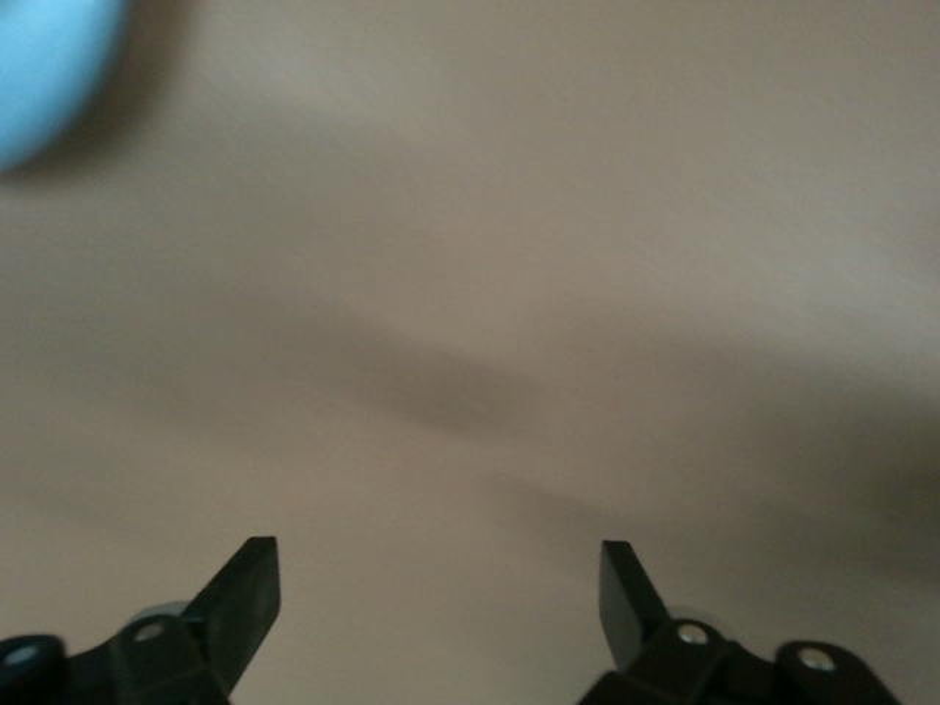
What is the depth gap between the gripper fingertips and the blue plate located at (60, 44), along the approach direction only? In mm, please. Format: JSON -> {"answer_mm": 67}
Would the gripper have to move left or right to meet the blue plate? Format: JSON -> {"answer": "left"}
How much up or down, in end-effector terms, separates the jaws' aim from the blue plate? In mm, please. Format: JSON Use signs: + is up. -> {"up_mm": 177}
